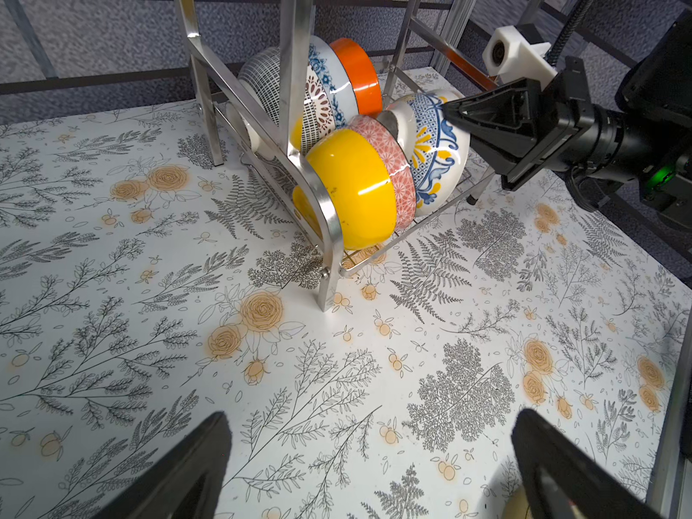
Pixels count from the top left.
Query: From this vantage point, how far off is the spot at pixel <632, 382>? Reply in plain English.
Result: Depth: 0.351 m.
Query: Find the distance between the pink bowl at <392, 161> and the camera. Reply in plain English.
Result: About 0.251 m.
Query: Please tell me the depth of the spot at pixel <119, 438> as seen from the camera. Reply in plain English.
Result: That's 0.229 m.
Query: ok so the spot at pixel <238, 122> and the spot at pixel <491, 190>, which one is further away from the camera in this shot
Reply in plain English.
Result: Farther: the spot at pixel <491, 190>
Query: Camera distance of the spot at pixel <243, 164>? Reply in plain English.
Result: I'd estimate 0.400 m.
